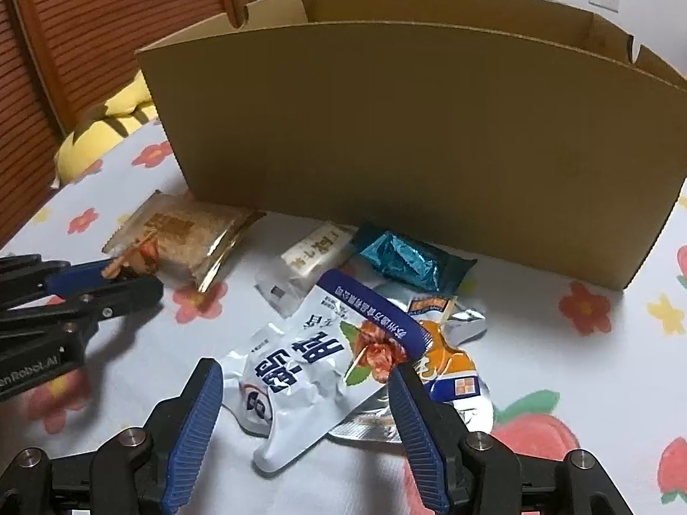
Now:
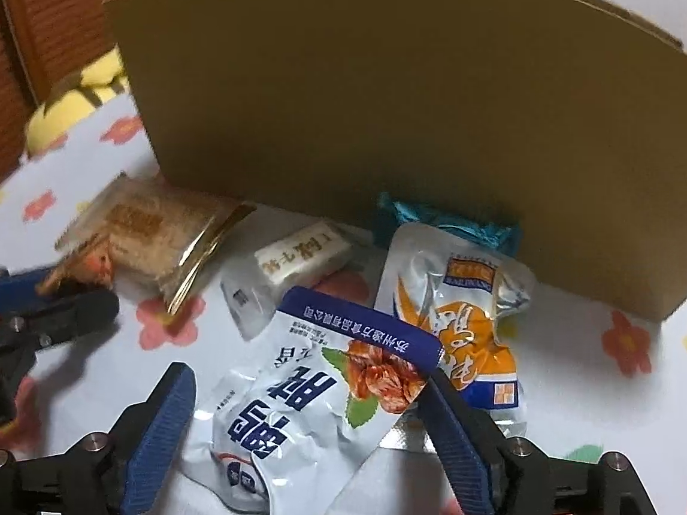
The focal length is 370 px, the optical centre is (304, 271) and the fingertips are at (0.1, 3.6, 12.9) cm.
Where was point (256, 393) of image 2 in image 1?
[283, 344]
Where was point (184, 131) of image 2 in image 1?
[209, 154]
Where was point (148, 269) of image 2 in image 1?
[184, 261]
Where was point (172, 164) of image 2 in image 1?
[199, 182]
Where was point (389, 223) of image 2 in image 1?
[371, 230]
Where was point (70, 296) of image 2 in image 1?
[128, 280]
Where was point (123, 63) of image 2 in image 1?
[152, 101]
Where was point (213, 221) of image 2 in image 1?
[233, 223]
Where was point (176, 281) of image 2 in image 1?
[205, 269]
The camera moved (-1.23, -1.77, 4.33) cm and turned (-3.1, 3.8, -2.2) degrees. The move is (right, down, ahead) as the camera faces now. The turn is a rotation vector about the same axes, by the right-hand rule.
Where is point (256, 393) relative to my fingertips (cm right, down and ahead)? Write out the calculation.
Same point in image 1: (283, 344)
Lens distortion: small
Without the rotation = (283, 344) rotated by (3.1, -3.8, 2.2) degrees = (256, 322)
Parallax in y = 322 − 393 = -71 px
Pixels from centre = 322 − 271 = 51 px
Depth = (focal length × move down − pixels from centre × move ahead) ÷ parallax = (370 × (-1.77) − 51 × 4.33) ÷ (-71) = (-654.9 − 220.83) ÷ (-71) = -875.73 ÷ (-71) = 12.3 cm
Right of the camera ≈ -1.7 cm
Down from the camera ≈ 4.3 cm
From the fingertips = (right, down, depth) − fingertips = (-1.7, 4.3, 12.3) − (0.1, 3.6, 12.9) = (-1.8, 0.7, -0.6) cm
Between the fingers? yes
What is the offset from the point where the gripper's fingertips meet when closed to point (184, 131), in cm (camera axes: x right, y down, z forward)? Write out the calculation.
Same point in image 1: (209, 154)
Lens distortion: too large to triangulate
Depth ≈ 17.5 cm
Right of the camera ≈ -6.2 cm
Down from the camera ≈ -7.3 cm
From the fingertips = (right, down, depth) − fingertips = (-6.2, -7.3, 17.5) − (0.1, 3.6, 12.9) = (-6.3, -10.9, 4.6) cm
Between the fingers? no
